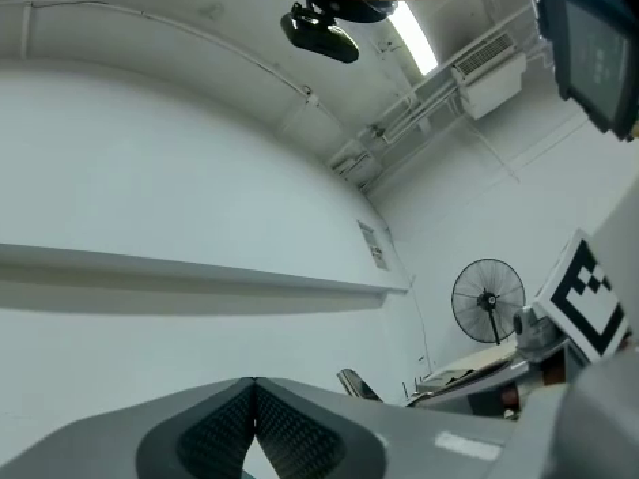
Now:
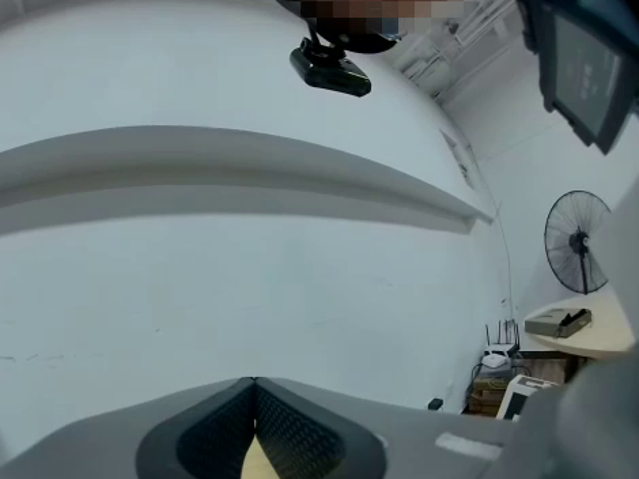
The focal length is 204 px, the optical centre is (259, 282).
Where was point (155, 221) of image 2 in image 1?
[106, 318]
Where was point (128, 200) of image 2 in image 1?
[86, 299]
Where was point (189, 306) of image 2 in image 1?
[128, 386]
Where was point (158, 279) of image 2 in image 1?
[106, 364]
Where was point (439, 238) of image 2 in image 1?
[347, 318]
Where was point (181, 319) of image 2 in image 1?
[122, 395]
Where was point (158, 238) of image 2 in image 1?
[107, 333]
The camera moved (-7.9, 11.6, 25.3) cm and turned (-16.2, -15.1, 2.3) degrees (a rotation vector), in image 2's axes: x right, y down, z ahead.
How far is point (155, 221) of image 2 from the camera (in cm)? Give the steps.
Match in image 1: (106, 318)
Lens distortion: too large to triangulate
Estimated depth ~ 51.0 cm
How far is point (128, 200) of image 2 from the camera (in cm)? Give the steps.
Match in image 1: (86, 299)
Lens distortion: too large to triangulate
Estimated depth ~ 49.2 cm
